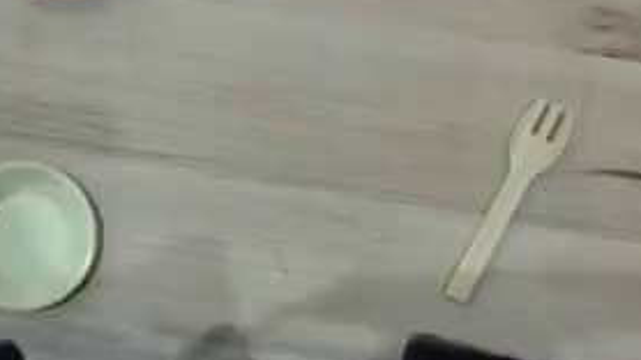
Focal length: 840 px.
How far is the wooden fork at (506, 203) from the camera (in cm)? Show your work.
Physical size ≈ 11.4 cm
Endpoints: (458, 301), (557, 103)
Apparent size = √((557 − 458)² + (301 − 103)²) = 221 px
Depth = focal length × physical size / apparent size = 840 × 11.4 / 221 = 43.3 cm
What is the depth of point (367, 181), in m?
0.443
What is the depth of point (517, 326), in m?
0.437
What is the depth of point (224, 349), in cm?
44.8
